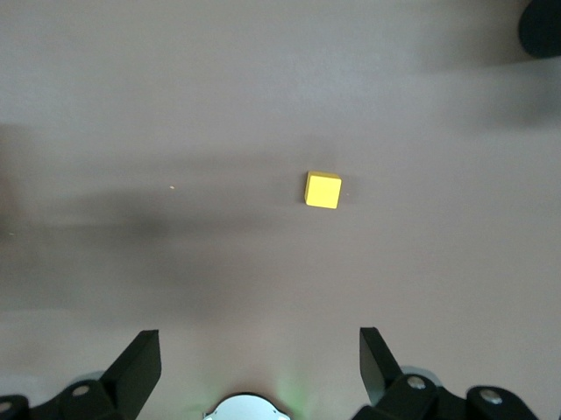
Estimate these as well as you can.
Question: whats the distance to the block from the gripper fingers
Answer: 0.396 metres, roughly.

